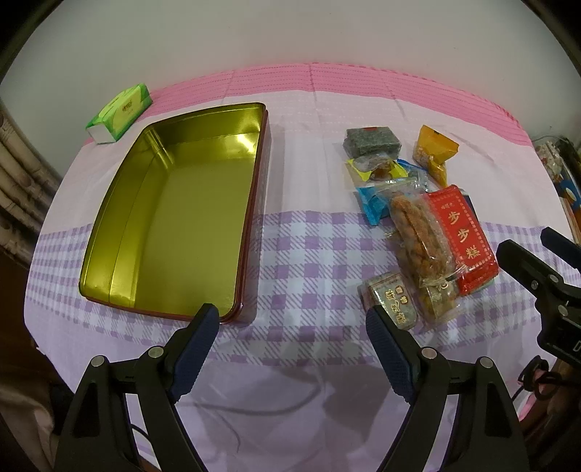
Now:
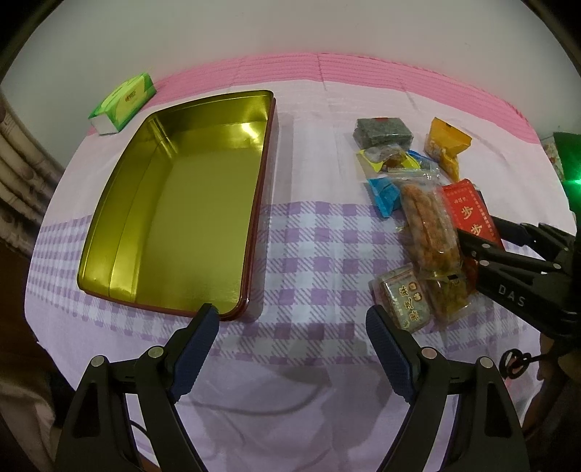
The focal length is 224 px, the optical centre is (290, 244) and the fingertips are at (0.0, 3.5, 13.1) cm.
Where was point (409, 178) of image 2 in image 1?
[397, 188]
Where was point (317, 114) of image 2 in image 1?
[307, 125]
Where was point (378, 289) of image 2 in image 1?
[366, 293]
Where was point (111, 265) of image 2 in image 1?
[111, 273]
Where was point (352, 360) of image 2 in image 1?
[341, 361]
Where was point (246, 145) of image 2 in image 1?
[240, 156]
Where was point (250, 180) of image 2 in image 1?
[243, 190]
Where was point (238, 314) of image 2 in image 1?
[232, 318]
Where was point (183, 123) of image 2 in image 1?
[179, 135]
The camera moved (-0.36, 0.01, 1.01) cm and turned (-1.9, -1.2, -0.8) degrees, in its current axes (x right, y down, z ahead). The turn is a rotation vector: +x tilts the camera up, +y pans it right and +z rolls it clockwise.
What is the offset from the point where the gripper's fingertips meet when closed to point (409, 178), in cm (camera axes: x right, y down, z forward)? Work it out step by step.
Match in image 1: (397, 188)
Lens distortion: too large to triangulate
Depth by eye: about 18.0 cm
Right of the camera: about 11.0 cm
Down from the camera: about -6.1 cm
From the fingertips = (right, down, depth) - fingertips = (11.0, -6.1, 18.0) - (0.0, 3.5, 13.1) = (11.0, -9.6, 4.9) cm
Is that point where the fingertips would close? no
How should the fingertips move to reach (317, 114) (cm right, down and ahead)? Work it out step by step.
Match in image 1: (307, 125)
Lens distortion: too large to triangulate
Depth by eye: about 25.3 cm
Right of the camera: about 3.5 cm
Down from the camera: about -16.8 cm
From the fingertips = (right, down, depth) - fingertips = (3.5, -16.8, 25.3) - (0.0, 3.5, 13.1) = (3.5, -20.3, 12.2) cm
Is that point where the fingertips would close? no
